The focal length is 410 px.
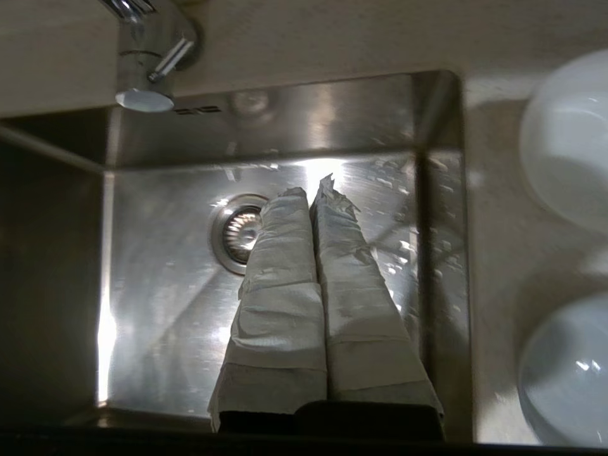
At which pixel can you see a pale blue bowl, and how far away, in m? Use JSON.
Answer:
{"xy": [599, 371], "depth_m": 0.298}

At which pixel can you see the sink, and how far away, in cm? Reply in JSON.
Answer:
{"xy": [159, 304], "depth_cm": 59.9}

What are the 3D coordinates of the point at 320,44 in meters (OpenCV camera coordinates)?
(0.013, -0.160, 0.356)

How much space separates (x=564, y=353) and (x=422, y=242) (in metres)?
0.24

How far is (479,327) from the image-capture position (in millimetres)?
319

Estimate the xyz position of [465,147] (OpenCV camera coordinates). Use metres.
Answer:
(0.126, -0.063, 0.334)

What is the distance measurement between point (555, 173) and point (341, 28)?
206 millimetres

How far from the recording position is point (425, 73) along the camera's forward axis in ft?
1.13

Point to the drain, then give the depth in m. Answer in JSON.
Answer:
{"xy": [236, 232], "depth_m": 0.580}

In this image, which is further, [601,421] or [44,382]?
[44,382]

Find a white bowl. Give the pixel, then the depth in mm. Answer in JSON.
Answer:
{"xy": [596, 136], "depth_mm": 314}

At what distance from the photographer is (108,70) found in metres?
0.38

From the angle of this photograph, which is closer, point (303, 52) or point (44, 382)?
point (303, 52)

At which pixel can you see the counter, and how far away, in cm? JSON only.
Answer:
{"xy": [494, 253], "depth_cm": 32.2}

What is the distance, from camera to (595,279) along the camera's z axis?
306 mm

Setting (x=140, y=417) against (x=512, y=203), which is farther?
(x=140, y=417)

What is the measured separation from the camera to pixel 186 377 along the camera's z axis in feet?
1.91

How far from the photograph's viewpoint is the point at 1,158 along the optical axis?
0.44 meters

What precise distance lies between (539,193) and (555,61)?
103 mm

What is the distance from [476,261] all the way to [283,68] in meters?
0.23

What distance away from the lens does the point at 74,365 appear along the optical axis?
1.785ft

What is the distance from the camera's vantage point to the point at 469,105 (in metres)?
0.33
